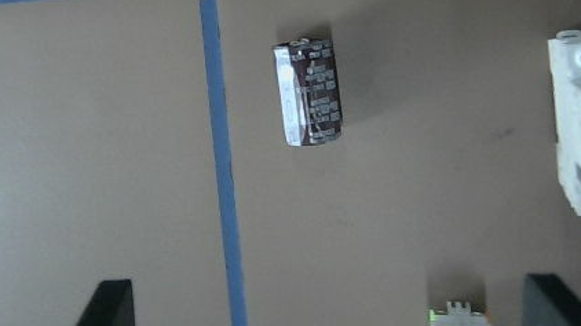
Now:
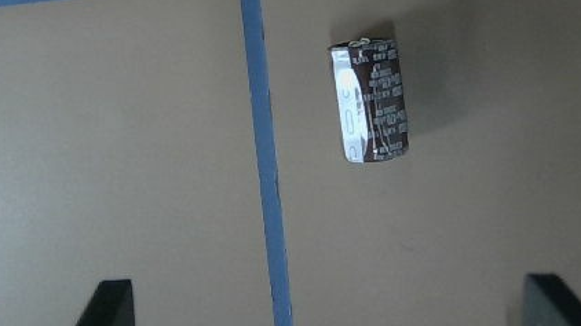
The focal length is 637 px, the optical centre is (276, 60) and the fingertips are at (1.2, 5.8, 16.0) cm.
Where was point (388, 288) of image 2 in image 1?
[326, 257]
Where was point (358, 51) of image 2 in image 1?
[297, 50]
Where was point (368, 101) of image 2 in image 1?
[304, 93]
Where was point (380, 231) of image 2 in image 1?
[318, 207]
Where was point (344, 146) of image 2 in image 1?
[285, 131]
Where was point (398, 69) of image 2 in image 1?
[333, 66]
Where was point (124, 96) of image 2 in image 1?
[97, 87]
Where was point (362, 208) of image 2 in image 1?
[303, 187]
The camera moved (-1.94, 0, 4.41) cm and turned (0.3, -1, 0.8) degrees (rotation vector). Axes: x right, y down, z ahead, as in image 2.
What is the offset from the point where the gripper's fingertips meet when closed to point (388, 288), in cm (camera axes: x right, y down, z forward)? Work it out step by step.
Same point in image 1: (326, 257)
Lens distortion: small
With the camera's turn undone = (326, 257) rotated by (-0.3, 1, -0.8) degrees = (340, 260)
Disparity in x = 340 − 388 = -48 px
Pixels from centre = 340 − 276 = 64 px
Depth = (focal length × move right − pixels from centre × move ahead) / disparity = (637 × (-1.94) − 64 × 4.41) / (-48) = (-1235.78 − 282.24) / (-48) = -1518.02 / (-48) = 31.6 cm
Right of the camera = (x − centre x) × depth / focal length = (388 − 276) × 31.6 / 637 = 5.6 cm
Down from the camera = (y − centre y) × depth / focal length = (288 − 60) × 31.6 / 637 = 11.3 cm
From the fingertips = (right, down, depth) − fingertips = (5.6, 11.3, 31.6) − (1.2, 5.8, 16.0) = (4.4, 5.5, 15.6) cm
Between the fingers? no
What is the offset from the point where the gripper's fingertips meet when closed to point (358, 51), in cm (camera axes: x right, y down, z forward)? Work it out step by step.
Same point in image 1: (297, 50)
Lens distortion: small
With the camera's turn undone = (297, 50) rotated by (-0.3, 1, -0.8) degrees = (308, 53)
Disparity in x = 308 − 358 = -50 px
Pixels from centre = 308 − 276 = 32 px
Depth = (focal length × move right − pixels from centre × move ahead) / disparity = (637 × (-1.94) − 32 × 4.41) / (-50) = (-1235.78 − 141.12) / (-50) = -1376.9 / (-50) = 27.5 cm
Right of the camera = (x − centre x) × depth / focal length = (358 − 276) × 27.5 / 637 = 3.5 cm
Down from the camera = (y − centre y) × depth / focal length = (51 − 60) × 27.5 / 637 = -0.4 cm
From the fingertips = (right, down, depth) − fingertips = (3.5, -0.4, 27.5) − (1.2, 5.8, 16.0) = (2.3, -6.2, 11.5) cm
Between the fingers? no
